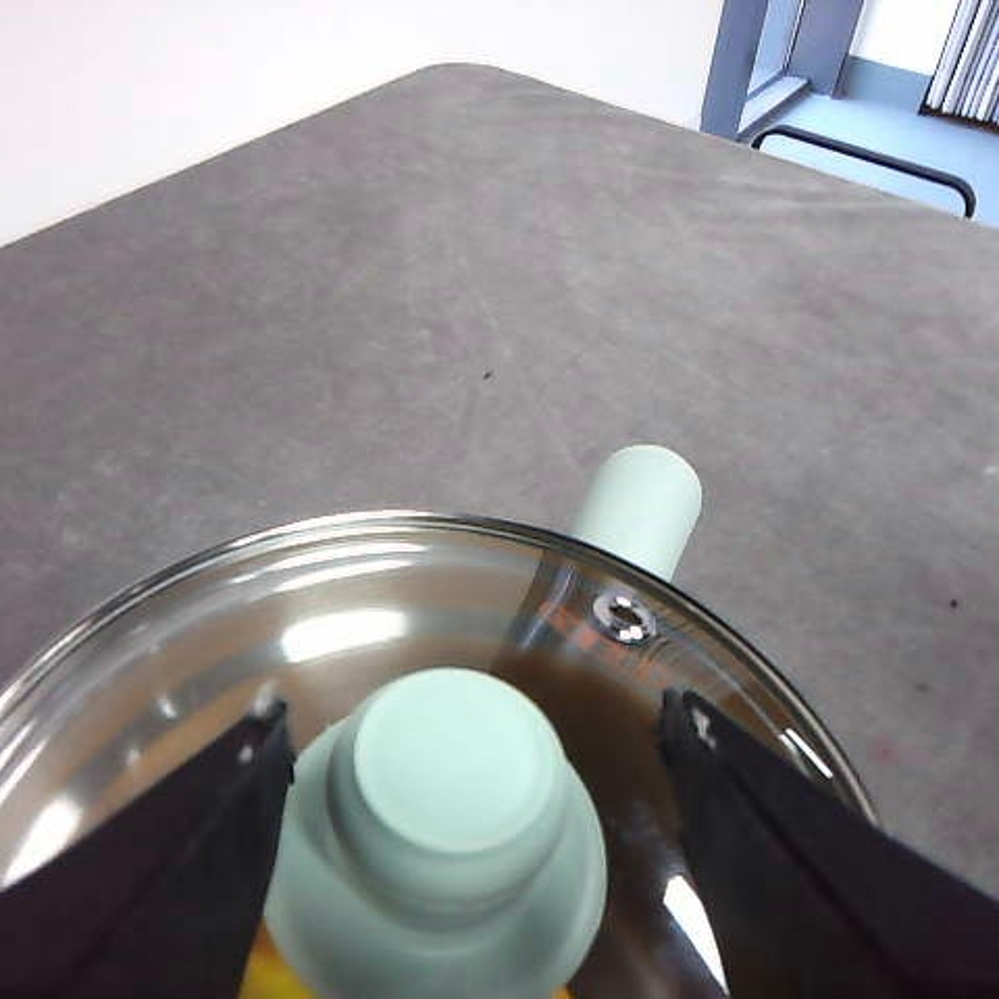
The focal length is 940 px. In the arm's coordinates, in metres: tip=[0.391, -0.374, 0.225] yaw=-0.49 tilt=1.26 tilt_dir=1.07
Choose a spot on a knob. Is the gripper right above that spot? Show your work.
Knob: pixel (446, 823)
Going straight down, the gripper lands at: (489, 736)
Error right in the picture ~ -0.005 m
Error up in the picture ~ -0.012 m
Picture right, in the arm's axes = (cos(yaw), sin(yaw)) = (cos(-0.49), sin(-0.49)) = (0.882, -0.471)
Picture up, in the arm's axes = (-sin(yaw), cos(yaw)) = (0.471, 0.882)
Move = error right * picture right + error up * picture up = -0.005 * (0.882, -0.471) + (-0.012) * (0.471, 0.882) = (-0.010, -0.008) m
Goal = tip + move = (0.391, -0.374) + (-0.010, -0.008) = (0.381, -0.382) m
Distance to move = sqrt((-0.010)**2 + (-0.008)**2) = 0.013 m
Lined up (within 0.02 m)? 0.013 < 0.02, so yes
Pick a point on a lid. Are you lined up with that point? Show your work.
Lid: pixel (217, 646)
Going straight down, the gripper lands at: (489, 736)
Error right in the picture ~ -0.051 m
Error up in the picture ~ 0.049 m
Picture right, in the arm's axes = (cos(yaw), sin(yaw)) = (cos(-0.49), sin(-0.49)) = (0.882, -0.471)
Picture up, in the arm's axes = (-sin(yaw), cos(yaw)) = (0.471, 0.882)
Move = error right * picture right + error up * picture up = -0.051 * (0.882, -0.471) + 0.049 * (0.471, 0.882) = (-0.022, 0.067) m
Goal = tip + move = (0.391, -0.374) + (-0.022, 0.067) = (0.369, -0.307) m
Distance to move = sqrt((-0.022)**2 + 0.067**2) = 0.071 m
Lined up (within 0.02 m)? 0.071 >= 0.02, so no
